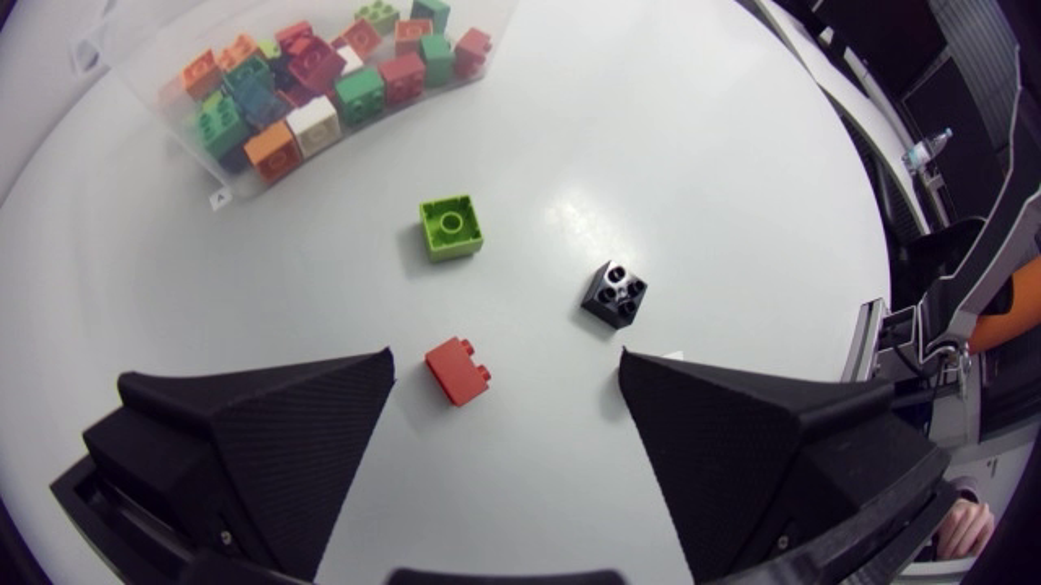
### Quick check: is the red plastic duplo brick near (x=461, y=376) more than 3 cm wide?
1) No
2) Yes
1

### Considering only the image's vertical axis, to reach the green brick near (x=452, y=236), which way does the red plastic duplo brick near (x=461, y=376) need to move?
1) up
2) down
1

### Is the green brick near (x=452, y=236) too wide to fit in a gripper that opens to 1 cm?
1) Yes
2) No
1

